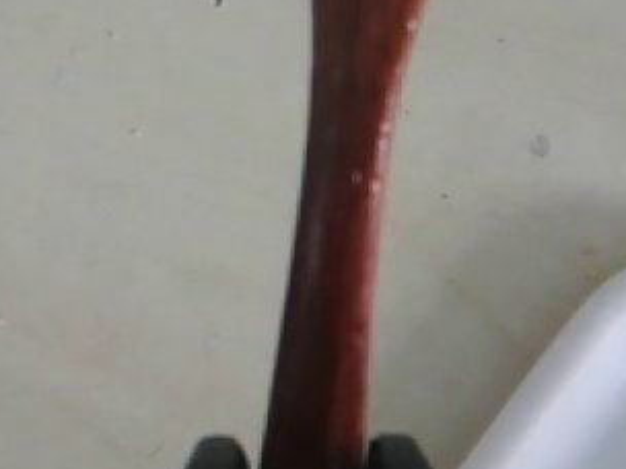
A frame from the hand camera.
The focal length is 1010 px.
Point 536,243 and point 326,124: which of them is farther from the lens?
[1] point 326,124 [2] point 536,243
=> [2]
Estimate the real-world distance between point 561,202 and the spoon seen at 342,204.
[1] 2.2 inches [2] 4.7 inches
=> [2]
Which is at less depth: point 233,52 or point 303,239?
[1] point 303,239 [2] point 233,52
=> [1]
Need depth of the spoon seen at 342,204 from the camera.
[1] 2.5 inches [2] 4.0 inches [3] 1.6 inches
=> [2]
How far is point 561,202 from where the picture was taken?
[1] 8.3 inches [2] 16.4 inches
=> [1]
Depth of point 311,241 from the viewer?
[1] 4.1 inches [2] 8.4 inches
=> [1]
